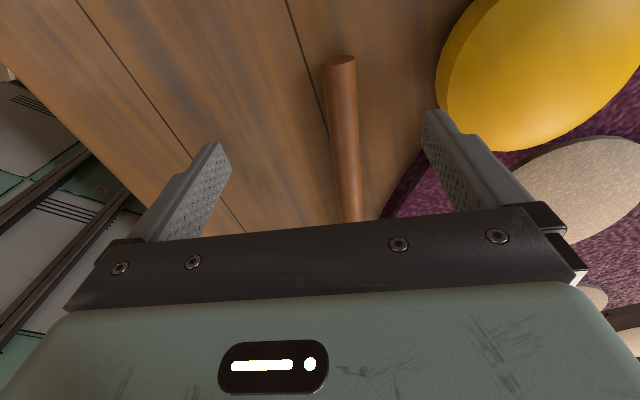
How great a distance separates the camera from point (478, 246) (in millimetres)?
56

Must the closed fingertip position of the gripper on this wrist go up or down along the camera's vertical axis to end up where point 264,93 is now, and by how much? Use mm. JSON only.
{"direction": "up", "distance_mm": 58}

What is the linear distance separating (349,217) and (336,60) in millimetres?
151

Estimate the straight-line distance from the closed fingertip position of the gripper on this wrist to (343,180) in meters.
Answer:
0.105

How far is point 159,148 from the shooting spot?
26.2 centimetres

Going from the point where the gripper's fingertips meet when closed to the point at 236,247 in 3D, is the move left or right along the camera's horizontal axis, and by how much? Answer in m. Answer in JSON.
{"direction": "left", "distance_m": 0.021}

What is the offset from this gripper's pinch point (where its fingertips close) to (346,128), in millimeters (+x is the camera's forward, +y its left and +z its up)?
(66, -22, 26)

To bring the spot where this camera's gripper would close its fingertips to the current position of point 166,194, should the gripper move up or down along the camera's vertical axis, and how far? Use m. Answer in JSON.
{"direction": "down", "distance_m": 0.030}

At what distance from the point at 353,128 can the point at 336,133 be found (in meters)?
0.014

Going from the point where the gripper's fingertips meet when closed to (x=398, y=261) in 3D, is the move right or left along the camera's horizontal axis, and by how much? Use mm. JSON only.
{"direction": "right", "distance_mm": 17}

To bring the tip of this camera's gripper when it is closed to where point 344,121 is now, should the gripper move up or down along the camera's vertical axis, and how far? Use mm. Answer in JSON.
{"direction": "up", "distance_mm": 31}

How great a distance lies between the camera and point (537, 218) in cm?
7.2

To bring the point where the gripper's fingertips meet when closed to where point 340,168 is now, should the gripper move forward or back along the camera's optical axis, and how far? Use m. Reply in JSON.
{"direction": "forward", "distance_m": 0.094}

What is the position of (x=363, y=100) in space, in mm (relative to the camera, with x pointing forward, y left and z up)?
(225, -37, 85)

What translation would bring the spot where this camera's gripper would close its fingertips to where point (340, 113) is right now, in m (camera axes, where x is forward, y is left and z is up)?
(0.058, -0.016, 0.036)

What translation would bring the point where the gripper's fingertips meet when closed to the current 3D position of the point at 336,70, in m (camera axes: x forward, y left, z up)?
(0.038, -0.012, 0.059)

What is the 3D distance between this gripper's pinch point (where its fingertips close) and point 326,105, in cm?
7.6

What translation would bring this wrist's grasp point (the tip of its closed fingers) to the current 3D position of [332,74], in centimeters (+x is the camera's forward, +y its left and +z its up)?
(4.0, -0.9, 5.7)

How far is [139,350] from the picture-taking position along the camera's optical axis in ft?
0.167
